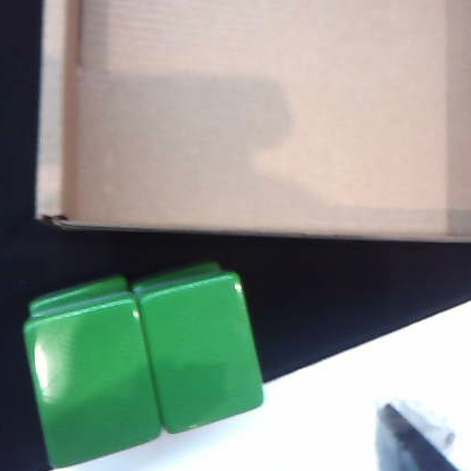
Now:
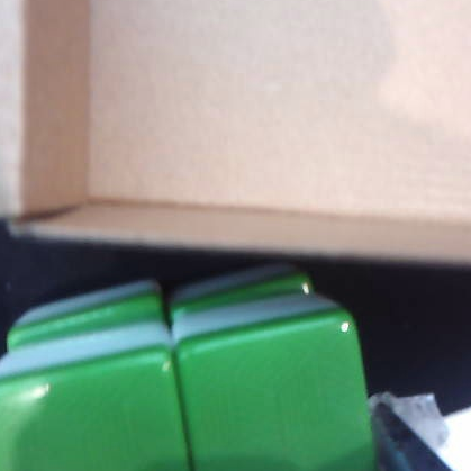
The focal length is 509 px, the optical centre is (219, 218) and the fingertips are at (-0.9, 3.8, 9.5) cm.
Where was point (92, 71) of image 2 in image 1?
[79, 143]
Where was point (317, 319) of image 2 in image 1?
[221, 276]
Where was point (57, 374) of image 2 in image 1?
[70, 313]
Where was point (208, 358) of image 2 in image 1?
[158, 300]
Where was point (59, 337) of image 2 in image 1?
[67, 302]
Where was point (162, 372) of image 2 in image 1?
[132, 310]
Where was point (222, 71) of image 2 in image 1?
[163, 140]
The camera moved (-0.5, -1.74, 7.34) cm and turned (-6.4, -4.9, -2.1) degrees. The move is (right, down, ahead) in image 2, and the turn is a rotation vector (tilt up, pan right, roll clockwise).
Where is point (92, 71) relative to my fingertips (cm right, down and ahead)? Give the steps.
Same point in image 1: (79, 143)
Lens distortion: small
With the camera's turn undone = (79, 143) rotated by (6.4, 4.9, 2.1) degrees = (126, 81)
Shift in x = 126 - 92 = 34 px
Pixels from centre = 126 - 219 = -93 px
Depth = (focal length · move right - pixels from centre · move ahead) / shift = (509 · (-0.5) - (-93) · 7.34) / 34 = (-254.5 - (-682.62)) / 34 = 428.12 / 34 = 12.6 cm
Right of the camera = (x - centre x) · depth / focal length = (92 - 219) · 12.6 / 509 = -3.1 cm
Down from the camera = (y - centre y) · depth / focal length = (71 - 218) · 12.6 / 509 = -3.6 cm
Offset = (right, down, depth) - fingertips = (-3.1, -3.6, 12.6) - (-0.9, 3.8, 9.5) = (-2.2, -7.4, 3.1) cm
Between the fingers? no
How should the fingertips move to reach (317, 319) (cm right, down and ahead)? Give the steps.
Same point in image 1: (221, 276)
Lens distortion: small
With the camera's turn undone = (221, 276) rotated by (6.4, 4.9, 2.1) degrees = (263, 220)
Shift in y = 220 - 319 = -99 px
Pixels from centre = 220 - 218 = 2 px
Depth = (focal length · move down - pixels from centre · move ahead) / shift = (509 · (-1.74) - 2 · 7.34) / (-99) = (-885.66 - 14.68) / (-99) = -900.34 / (-99) = 9.1 cm
Right of the camera = (x - centre x) · depth / focal length = (317 - 219) · 9.1 / 509 = 1.8 cm
Down from the camera = (y - centre y) · depth / focal length = (319 - 218) · 9.1 / 509 = 1.8 cm
Offset = (right, down, depth) - fingertips = (1.8, 1.8, 9.1) - (-0.9, 3.8, 9.5) = (2.7, -2.0, -0.4) cm
Between the fingers? no
